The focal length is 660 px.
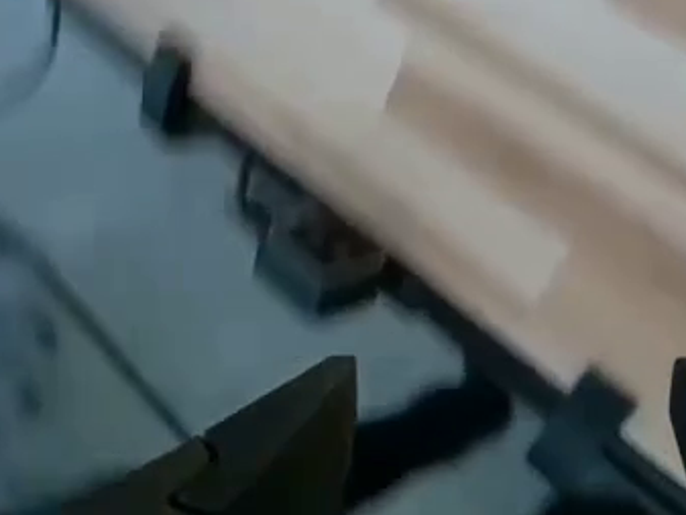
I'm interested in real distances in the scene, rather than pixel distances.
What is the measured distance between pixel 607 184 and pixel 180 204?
4.951 ft

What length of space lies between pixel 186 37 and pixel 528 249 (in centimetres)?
24.8

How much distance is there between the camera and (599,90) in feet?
0.79

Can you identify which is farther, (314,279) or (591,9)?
(314,279)

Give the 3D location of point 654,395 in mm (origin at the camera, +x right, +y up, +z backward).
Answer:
(125, -56, -247)

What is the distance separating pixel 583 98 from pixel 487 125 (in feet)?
0.14

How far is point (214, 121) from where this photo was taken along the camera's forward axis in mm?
402

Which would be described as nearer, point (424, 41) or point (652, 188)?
point (652, 188)

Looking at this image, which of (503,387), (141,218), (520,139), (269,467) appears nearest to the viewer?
(269,467)

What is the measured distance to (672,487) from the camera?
24.9 cm

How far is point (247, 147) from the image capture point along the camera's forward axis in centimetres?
38.7

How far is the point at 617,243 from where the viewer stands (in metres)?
0.25

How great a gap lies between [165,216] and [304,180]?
142.3 cm

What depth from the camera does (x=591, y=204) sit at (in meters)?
0.25

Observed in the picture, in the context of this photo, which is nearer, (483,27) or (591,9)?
(591,9)

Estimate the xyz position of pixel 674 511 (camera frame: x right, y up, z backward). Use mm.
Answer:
(136, -105, -249)

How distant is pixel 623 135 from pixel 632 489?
0.477 ft

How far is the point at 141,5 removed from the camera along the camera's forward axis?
43.0cm

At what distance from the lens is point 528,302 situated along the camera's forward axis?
10.96 inches

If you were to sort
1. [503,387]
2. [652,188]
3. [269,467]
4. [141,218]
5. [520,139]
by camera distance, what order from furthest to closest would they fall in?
[141,218] → [503,387] → [520,139] → [652,188] → [269,467]

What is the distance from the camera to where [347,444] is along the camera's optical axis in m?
0.10

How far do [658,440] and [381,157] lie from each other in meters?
0.18

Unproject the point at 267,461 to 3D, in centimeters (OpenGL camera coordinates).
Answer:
(-0.8, -2.1, -7.0)
